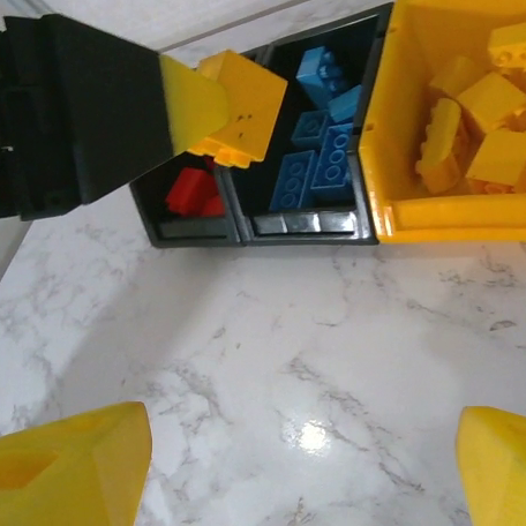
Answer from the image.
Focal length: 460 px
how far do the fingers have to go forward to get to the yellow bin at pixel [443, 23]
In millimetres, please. roughly 301mm
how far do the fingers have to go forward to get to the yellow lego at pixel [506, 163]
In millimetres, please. roughly 210mm
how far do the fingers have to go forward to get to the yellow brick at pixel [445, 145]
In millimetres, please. roughly 242mm
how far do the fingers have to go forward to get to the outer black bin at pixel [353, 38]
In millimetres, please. roughly 339mm
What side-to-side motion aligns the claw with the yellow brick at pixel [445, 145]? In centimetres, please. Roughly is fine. 10cm right
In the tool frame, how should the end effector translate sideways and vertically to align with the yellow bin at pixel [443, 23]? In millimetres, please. 101mm right and 87mm up
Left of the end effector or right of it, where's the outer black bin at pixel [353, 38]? right
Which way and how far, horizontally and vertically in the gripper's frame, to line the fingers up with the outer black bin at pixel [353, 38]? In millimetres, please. 39mm right and 77mm up
